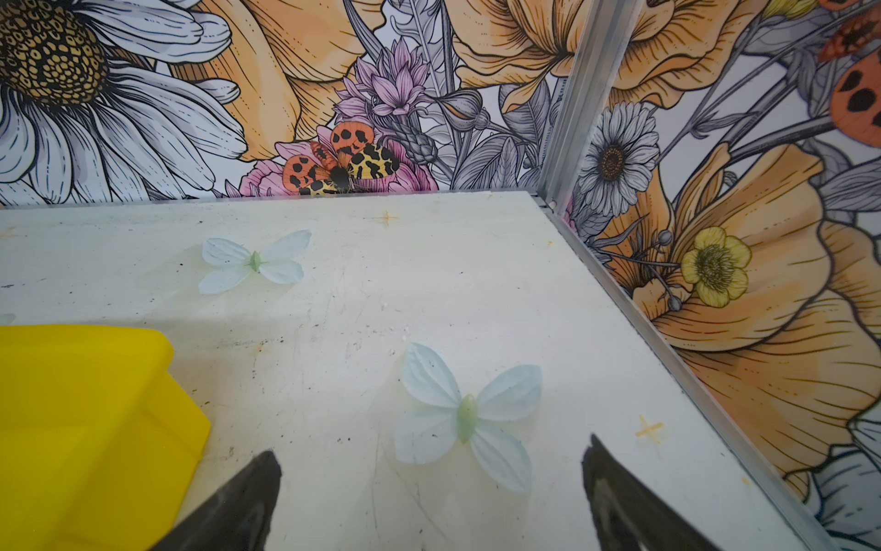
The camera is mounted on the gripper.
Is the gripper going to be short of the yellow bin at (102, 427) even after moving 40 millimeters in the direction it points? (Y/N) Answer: N
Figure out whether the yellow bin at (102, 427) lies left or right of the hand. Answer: Left for the yellow bin at (102, 427).
